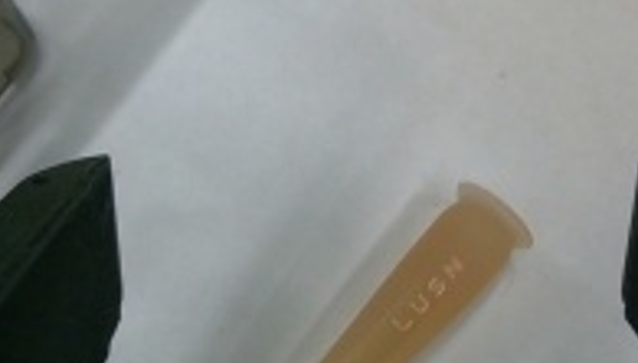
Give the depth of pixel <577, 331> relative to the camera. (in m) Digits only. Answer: 0.169
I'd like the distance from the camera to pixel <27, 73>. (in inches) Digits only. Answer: 6.7
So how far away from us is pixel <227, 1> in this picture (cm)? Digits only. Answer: 18.0
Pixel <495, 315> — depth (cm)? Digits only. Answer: 16.8
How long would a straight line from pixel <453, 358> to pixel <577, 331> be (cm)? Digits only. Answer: 3.1
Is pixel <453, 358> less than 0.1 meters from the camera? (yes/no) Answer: no
